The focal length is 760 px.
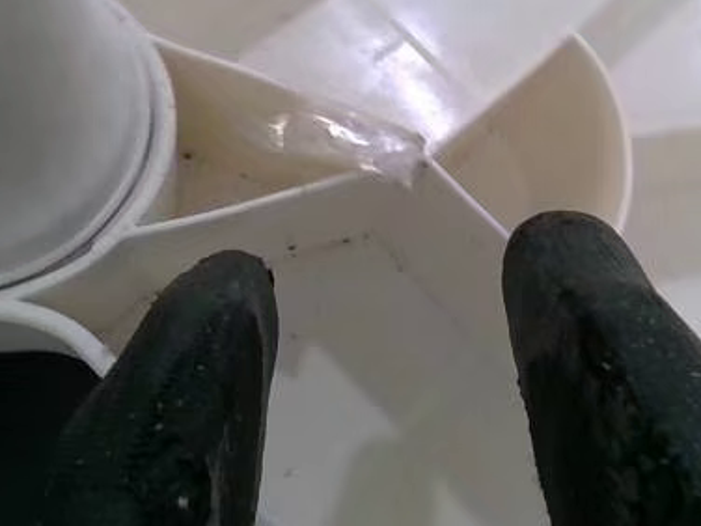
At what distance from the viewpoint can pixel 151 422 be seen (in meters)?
0.066

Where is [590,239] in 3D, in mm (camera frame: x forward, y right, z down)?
(87, 27, -3)

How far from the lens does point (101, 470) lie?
0.063m

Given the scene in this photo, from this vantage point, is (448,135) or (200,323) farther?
(448,135)

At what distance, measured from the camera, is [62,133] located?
0.098m

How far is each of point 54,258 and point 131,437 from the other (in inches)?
1.91

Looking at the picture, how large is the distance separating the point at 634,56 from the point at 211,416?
16.2 centimetres

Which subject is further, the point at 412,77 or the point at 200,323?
the point at 412,77

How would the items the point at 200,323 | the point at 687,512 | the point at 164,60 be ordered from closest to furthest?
the point at 687,512 → the point at 200,323 → the point at 164,60

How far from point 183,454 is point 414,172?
0.084 meters

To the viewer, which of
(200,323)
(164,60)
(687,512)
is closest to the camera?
(687,512)

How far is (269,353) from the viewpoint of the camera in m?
0.098

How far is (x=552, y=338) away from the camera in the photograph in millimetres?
79

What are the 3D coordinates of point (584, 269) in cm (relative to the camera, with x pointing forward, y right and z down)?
(8.0, 2.4, 0.1)

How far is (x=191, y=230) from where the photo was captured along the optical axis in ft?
0.386

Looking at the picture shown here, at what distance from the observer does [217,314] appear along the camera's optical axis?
0.084 metres

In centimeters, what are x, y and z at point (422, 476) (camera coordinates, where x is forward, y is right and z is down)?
(15.1, 1.4, 4.1)

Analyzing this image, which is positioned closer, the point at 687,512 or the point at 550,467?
the point at 687,512

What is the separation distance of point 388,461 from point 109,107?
0.284 ft

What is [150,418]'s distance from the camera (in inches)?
2.62

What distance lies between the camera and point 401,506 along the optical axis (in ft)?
0.487

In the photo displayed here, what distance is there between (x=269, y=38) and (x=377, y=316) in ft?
0.203
